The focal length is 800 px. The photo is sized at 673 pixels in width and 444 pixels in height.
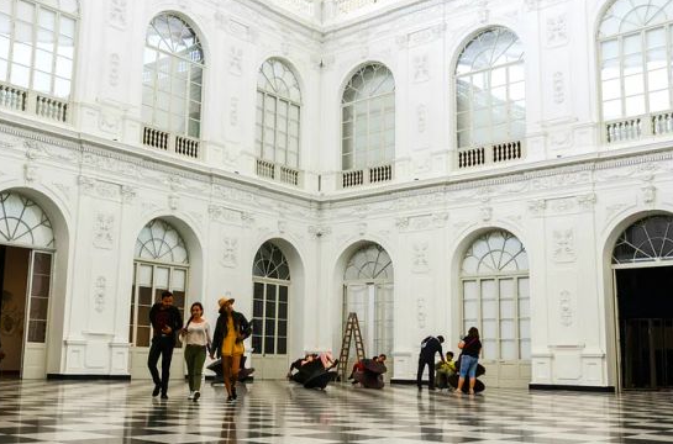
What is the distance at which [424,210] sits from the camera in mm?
19917

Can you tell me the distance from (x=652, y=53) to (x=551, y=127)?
2.58 meters

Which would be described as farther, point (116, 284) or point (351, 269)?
point (351, 269)

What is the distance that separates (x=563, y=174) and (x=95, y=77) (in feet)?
34.3

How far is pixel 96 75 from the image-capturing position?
55.9 ft

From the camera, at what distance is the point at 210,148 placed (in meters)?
19.3

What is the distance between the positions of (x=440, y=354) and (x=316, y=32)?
1027 centimetres

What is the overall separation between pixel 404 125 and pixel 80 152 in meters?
8.34

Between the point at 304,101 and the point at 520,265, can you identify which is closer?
the point at 520,265

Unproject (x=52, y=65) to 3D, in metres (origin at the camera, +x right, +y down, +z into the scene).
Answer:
(-5.90, -3.25, 16.39)

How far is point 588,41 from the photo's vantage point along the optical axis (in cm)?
1790

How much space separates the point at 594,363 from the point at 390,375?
5.32 metres

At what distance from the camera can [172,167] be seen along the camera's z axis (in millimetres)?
18237

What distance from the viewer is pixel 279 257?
21.6 meters

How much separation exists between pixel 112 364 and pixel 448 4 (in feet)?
39.4

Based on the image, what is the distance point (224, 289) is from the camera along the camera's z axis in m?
19.2

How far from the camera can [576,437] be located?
6.34 metres

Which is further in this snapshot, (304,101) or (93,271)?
(304,101)

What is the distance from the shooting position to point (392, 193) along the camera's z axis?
20.5m

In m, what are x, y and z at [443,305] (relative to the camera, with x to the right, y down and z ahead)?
(2.58, 2.00, 19.19)

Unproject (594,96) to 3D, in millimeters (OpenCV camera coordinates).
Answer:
(5684, -2762, 17676)
